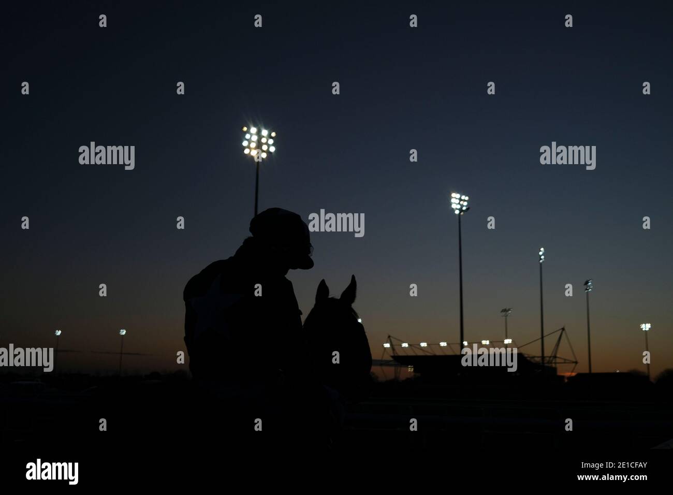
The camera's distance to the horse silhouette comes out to 3.8 m.
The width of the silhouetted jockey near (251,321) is 0.5 m.
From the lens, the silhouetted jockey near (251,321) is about 3.5 m away.
